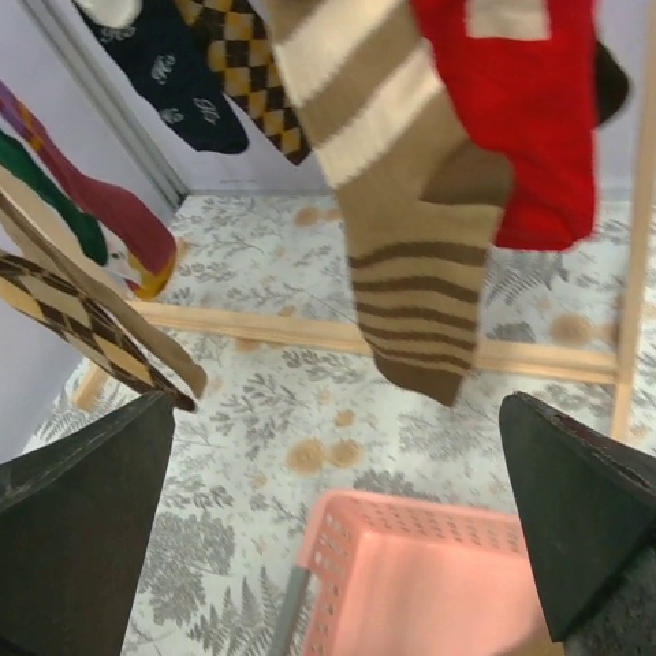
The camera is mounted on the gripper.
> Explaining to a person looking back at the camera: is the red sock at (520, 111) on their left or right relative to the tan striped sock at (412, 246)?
left
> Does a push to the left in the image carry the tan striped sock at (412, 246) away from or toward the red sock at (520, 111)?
away from
